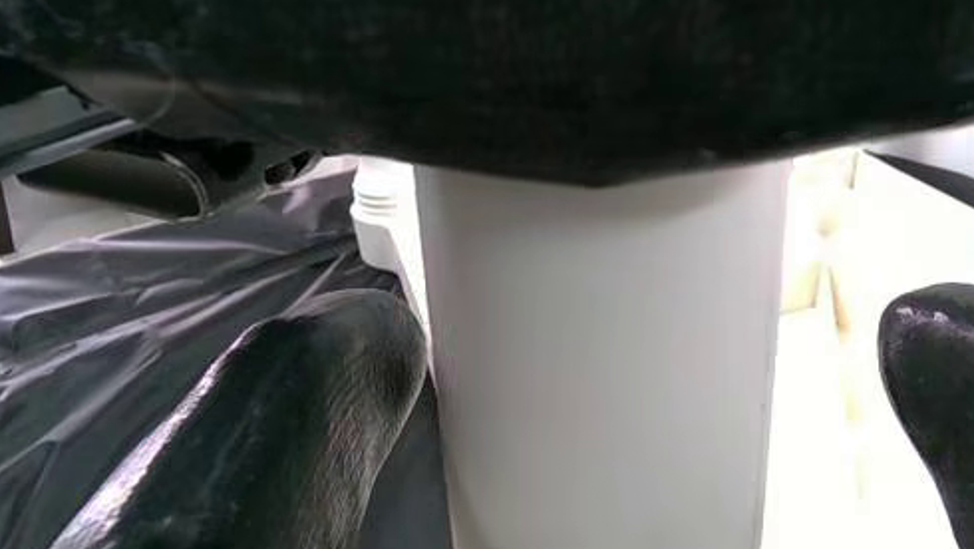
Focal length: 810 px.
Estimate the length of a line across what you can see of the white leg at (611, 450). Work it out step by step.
Real size ≈ 3.8 cm
Edges: (446, 450), (766, 450)
Size in pixels = 766 − 446 = 320 px
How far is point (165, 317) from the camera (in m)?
0.500
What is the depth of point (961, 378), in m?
0.084
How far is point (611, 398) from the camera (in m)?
0.081
